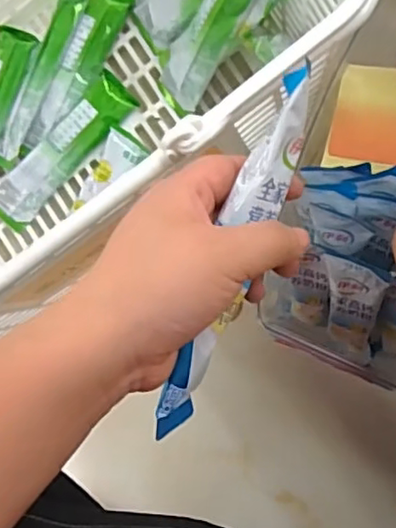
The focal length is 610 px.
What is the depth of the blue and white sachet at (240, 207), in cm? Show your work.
Edges: (310, 72), (155, 430)
Physical span ≈ 16.7 cm
Span in pixels = √((310 − 155)² + (430 − 72)²) = 390 px
Distance from the camera = focal length × physical span / span in pixels = 610 × 16.7 / 390 = 26.1 cm
